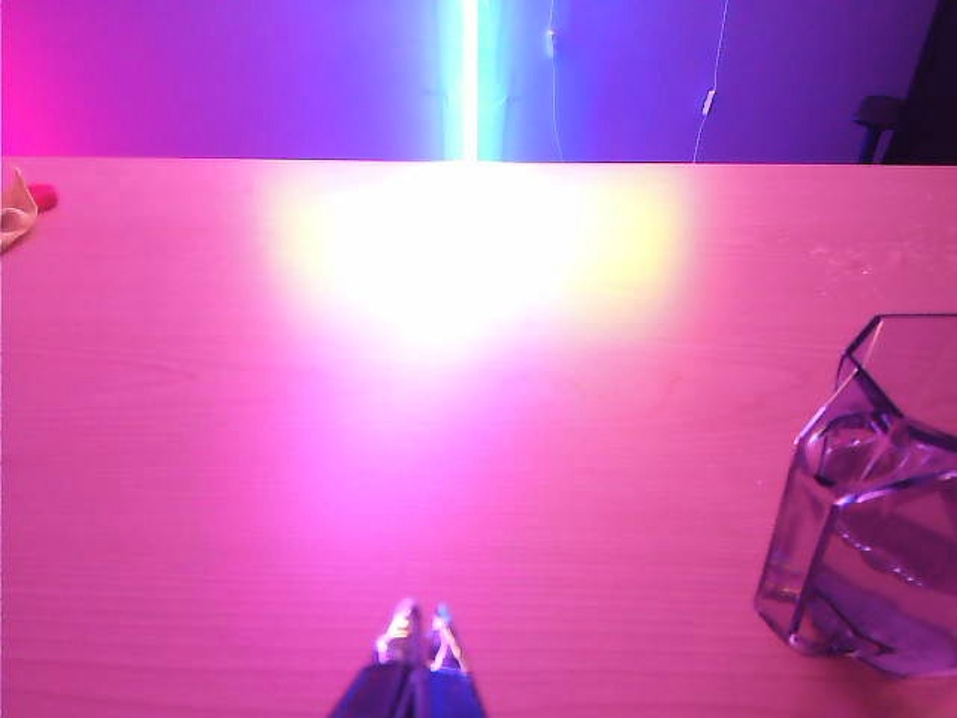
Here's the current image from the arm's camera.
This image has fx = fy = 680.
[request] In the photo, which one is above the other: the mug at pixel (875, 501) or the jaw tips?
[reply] the mug at pixel (875, 501)
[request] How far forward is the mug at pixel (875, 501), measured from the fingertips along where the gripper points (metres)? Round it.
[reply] 0.07
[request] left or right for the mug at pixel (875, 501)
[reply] right
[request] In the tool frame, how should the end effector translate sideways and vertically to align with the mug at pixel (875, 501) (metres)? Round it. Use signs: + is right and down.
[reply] (0.11, 0.04)
